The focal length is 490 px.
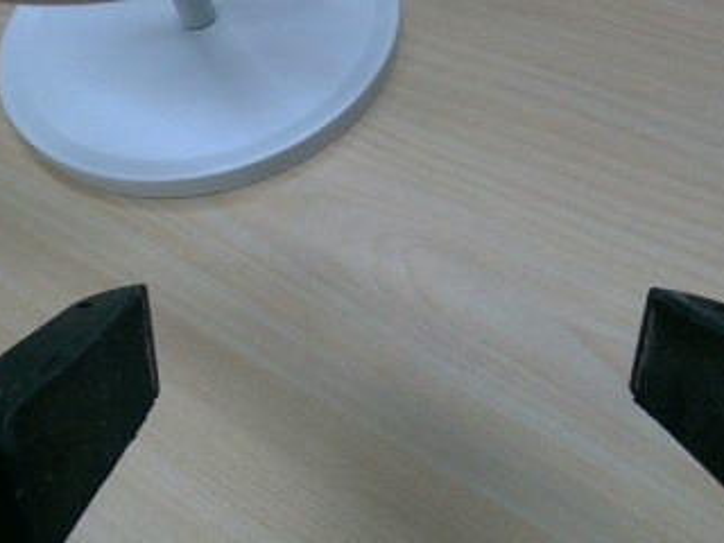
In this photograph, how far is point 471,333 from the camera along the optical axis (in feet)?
0.605

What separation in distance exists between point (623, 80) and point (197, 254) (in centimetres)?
21.1

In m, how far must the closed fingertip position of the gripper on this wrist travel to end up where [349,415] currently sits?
0.076

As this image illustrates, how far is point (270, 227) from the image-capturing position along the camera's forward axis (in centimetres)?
20.8

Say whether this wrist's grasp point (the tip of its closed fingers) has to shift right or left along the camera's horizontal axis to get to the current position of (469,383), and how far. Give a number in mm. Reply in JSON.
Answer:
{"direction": "right", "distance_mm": 32}

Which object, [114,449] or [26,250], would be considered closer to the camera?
[114,449]

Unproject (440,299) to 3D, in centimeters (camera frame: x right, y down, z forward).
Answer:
(3.0, 1.1, 19.1)

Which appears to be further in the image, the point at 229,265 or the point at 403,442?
the point at 229,265

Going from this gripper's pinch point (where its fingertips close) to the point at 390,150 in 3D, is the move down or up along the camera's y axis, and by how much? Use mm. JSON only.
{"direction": "up", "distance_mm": 61}

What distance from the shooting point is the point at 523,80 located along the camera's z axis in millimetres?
236

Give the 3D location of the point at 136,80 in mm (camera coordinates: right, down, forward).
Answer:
(-109, -93, 235)

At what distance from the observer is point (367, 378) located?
0.587 ft

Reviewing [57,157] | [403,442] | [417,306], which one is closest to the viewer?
[403,442]

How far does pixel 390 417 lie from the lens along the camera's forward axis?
0.567 feet

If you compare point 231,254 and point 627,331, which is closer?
point 627,331

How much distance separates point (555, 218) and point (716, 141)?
8.3 centimetres

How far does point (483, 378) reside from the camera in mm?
177

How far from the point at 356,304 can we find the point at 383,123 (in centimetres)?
9.0

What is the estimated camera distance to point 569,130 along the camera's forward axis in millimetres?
222

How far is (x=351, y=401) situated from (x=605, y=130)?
0.537 ft

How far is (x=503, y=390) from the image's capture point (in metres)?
0.175

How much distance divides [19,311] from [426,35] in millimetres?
228

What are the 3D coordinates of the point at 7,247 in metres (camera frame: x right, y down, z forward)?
(-0.154, -0.010, 0.209)

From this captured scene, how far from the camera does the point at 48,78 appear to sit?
238mm

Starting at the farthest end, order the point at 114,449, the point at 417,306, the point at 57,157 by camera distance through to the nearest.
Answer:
1. the point at 57,157
2. the point at 417,306
3. the point at 114,449

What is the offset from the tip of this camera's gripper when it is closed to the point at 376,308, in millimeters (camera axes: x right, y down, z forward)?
(0, 8, 77)

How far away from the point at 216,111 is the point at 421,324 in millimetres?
134
